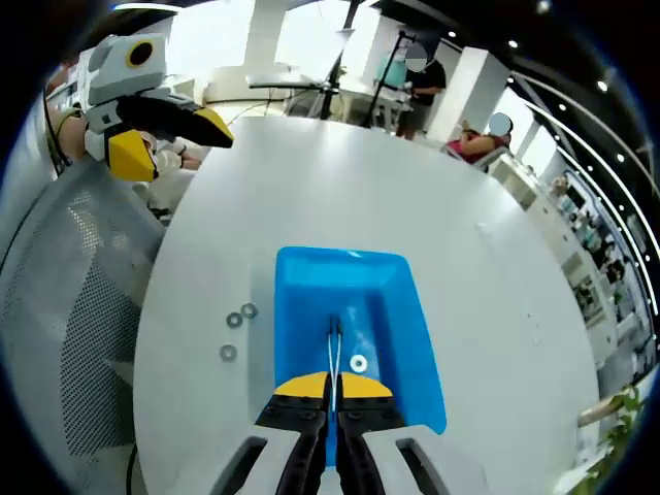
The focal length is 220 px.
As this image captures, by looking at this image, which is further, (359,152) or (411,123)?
(411,123)

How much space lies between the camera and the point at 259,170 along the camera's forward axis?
33.1 centimetres

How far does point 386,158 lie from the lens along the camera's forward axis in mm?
477

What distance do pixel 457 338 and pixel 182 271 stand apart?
33.2 centimetres

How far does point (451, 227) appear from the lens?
36.7 centimetres

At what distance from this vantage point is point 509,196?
2.318 feet

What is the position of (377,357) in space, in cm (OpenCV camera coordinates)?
(4.4, 8.8, 19.3)

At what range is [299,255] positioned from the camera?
0.189 meters

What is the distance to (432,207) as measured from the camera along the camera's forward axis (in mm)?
390

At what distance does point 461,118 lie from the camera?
246.9 cm

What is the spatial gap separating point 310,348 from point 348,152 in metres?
0.425

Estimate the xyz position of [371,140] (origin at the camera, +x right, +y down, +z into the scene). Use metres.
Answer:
(0.111, -0.354, 0.534)

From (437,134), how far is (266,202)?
12.692ft

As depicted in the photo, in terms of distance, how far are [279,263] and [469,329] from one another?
0.821 ft

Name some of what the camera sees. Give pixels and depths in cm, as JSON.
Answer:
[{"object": "lone washer", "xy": [358, 363], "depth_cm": 18.7}]

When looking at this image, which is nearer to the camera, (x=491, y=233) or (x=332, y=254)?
(x=332, y=254)

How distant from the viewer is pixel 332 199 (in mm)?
323

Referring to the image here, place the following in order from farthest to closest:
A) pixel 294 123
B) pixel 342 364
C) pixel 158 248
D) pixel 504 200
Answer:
1. pixel 504 200
2. pixel 294 123
3. pixel 158 248
4. pixel 342 364
